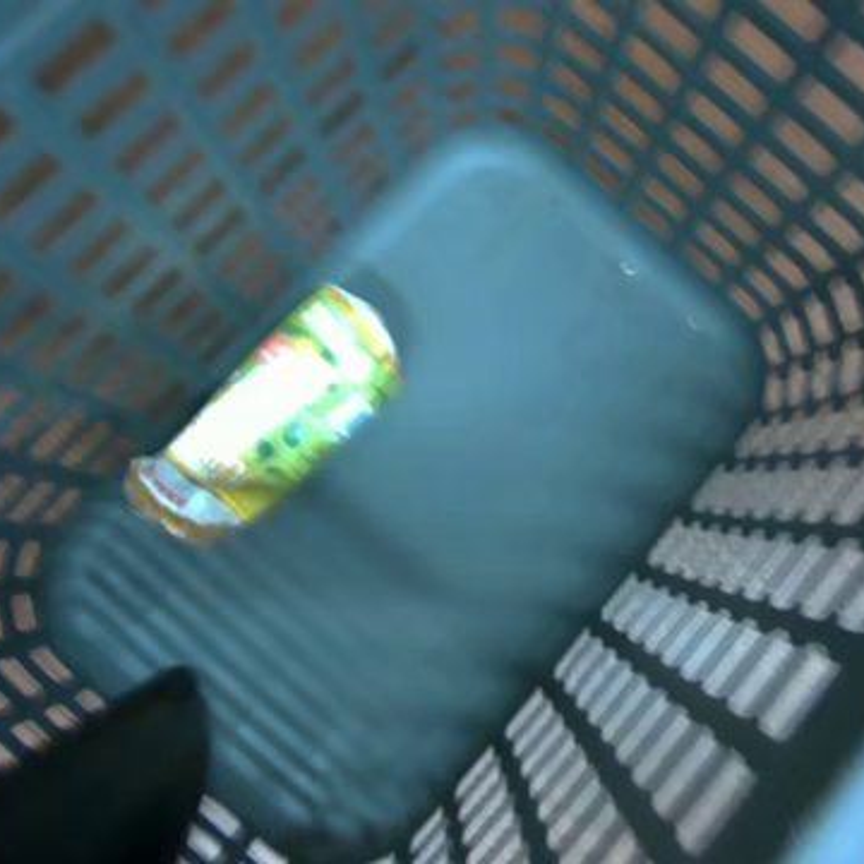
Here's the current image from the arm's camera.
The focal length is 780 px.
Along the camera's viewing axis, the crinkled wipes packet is 37 cm out.
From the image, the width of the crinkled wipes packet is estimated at 6 cm.
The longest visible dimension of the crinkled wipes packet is 14 cm.
